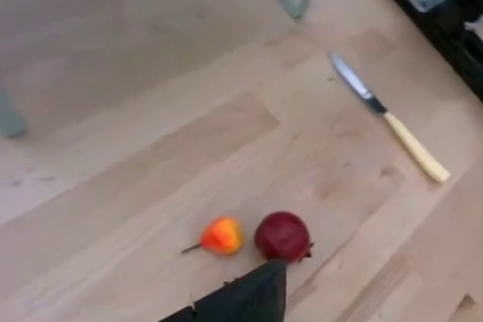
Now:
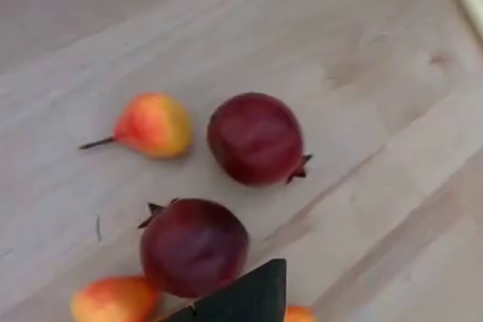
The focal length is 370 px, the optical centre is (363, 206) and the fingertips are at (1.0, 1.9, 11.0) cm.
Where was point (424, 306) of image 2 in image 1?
out of view
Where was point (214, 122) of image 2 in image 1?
[259, 230]
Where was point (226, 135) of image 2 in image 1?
[267, 237]
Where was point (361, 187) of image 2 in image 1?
[344, 259]
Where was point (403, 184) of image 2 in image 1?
[370, 255]
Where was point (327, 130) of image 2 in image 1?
[320, 226]
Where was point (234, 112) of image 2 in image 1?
[270, 223]
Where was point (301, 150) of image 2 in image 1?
[308, 241]
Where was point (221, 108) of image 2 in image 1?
[262, 222]
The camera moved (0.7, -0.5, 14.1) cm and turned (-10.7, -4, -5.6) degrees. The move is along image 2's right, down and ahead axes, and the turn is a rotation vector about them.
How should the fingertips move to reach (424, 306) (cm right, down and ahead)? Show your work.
In image 1: out of view, so can't triangulate
Estimated depth: about 24.4 cm
Right of the camera = (x - centre x) * depth / focal length = (424 - 363) * 24.4 / 370 = 4.0 cm
Down from the camera = (y - centre y) * depth / focal length = (306 - 206) * 24.4 / 370 = 6.6 cm
Offset = (right, down, depth) - fingertips = (4.0, 6.6, 24.4) - (1.0, 1.9, 11.0) = (3.0, 4.7, 13.4) cm
Between the fingers? no
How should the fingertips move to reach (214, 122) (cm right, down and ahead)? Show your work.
In image 1: (259, 230)
Lens distortion: small
With the camera's turn undone = (259, 230) rotated by (10.7, 4, 5.6) degrees = (287, 152)
Disparity in x = 287 - 214 = 73 px
Pixels from centre = 287 - 363 = -76 px
Depth = (focal length * move right - pixels from centre * move ahead) / disparity = (370 * 0.7 - (-76) * 14.1) / 73 = (259 - (-1071.6)) / 73 = 1330.6 / 73 = 18.2 cm
Right of the camera = (x - centre x) * depth / focal length = (214 - 363) * 18.2 / 370 = -7.3 cm
Down from the camera = (y - centre y) * depth / focal length = (122 - 206) * 18.2 / 370 = -4.1 cm
Offset = (right, down, depth) - fingertips = (-7.3, -4.1, 18.2) - (1.0, 1.9, 11.0) = (-8.3, -6.0, 7.2) cm
Between the fingers? no
